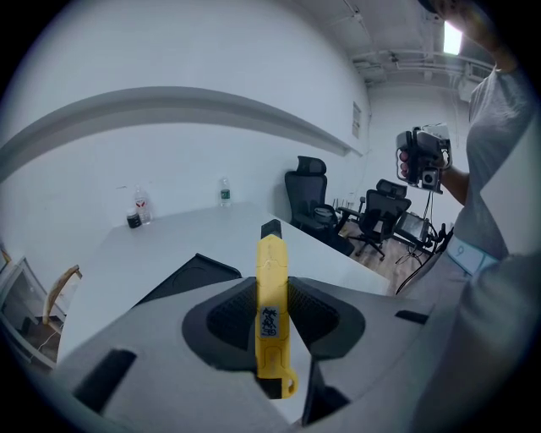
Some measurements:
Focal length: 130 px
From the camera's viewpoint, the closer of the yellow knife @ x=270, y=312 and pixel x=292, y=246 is the yellow knife @ x=270, y=312.
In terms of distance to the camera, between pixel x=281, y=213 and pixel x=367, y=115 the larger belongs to pixel x=367, y=115.
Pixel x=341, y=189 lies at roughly 201 cm from the camera.
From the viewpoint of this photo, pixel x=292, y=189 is 109 cm away.
